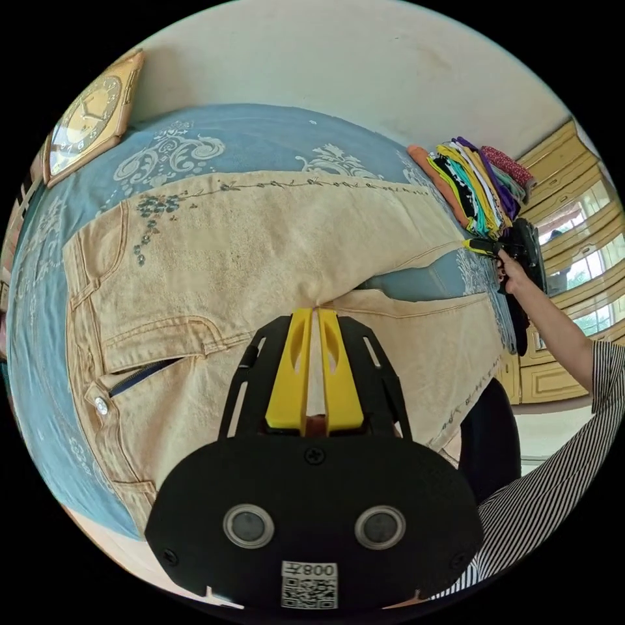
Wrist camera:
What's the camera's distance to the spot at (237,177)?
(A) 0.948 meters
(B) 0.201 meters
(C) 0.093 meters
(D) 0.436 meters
B
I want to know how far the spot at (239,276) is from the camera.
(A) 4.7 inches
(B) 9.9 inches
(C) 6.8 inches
C
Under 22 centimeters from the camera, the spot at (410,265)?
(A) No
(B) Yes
A
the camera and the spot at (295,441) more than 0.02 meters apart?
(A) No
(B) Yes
B
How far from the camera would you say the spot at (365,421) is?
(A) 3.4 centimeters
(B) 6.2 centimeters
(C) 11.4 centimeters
B
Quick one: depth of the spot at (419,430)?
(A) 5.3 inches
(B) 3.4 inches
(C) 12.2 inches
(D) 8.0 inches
D
